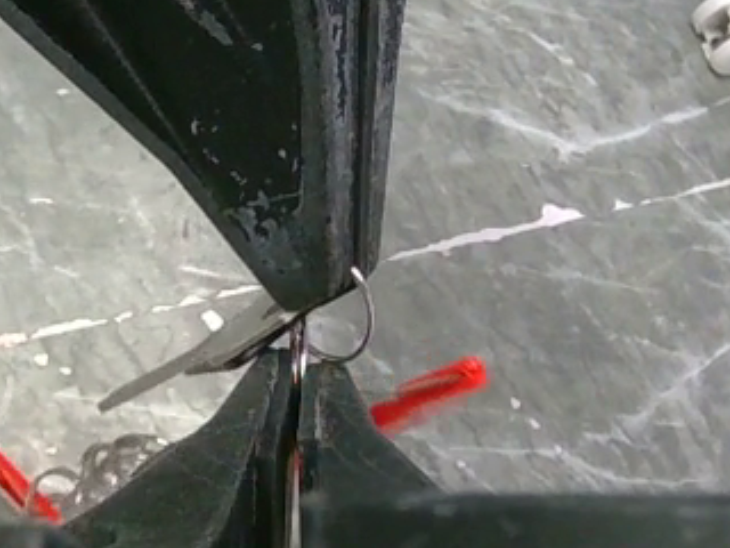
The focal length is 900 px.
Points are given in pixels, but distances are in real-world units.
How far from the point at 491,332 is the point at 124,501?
0.286 metres

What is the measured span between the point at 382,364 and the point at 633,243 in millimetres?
142

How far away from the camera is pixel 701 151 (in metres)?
0.446

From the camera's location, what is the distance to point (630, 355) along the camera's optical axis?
1.251 ft

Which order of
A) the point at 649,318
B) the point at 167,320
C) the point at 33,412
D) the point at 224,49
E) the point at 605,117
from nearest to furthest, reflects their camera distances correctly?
the point at 224,49, the point at 33,412, the point at 167,320, the point at 649,318, the point at 605,117

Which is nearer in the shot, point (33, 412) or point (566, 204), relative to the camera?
point (33, 412)

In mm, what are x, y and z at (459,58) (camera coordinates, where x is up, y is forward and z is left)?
(99, 413, -43)

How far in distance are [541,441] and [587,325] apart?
58 mm

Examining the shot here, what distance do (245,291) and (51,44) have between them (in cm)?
21.0

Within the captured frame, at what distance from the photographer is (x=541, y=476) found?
1.130 feet

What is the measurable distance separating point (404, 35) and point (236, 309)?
0.522 ft

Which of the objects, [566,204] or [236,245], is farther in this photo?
[566,204]

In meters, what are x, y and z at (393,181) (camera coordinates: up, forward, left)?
(0.038, 0.373, -0.012)

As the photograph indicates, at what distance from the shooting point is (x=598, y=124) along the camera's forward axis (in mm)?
429

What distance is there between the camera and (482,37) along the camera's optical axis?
424 millimetres

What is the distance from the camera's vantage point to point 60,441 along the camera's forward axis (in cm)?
28.6

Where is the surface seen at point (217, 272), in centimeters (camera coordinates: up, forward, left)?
(0.0, 32.9, 5.4)

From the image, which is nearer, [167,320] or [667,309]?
[167,320]

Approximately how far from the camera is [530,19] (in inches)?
17.36

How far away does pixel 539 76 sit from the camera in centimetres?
42.8

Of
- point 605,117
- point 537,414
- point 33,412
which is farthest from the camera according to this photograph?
point 605,117

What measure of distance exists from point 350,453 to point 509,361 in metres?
0.269

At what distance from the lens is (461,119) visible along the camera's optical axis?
0.399 metres
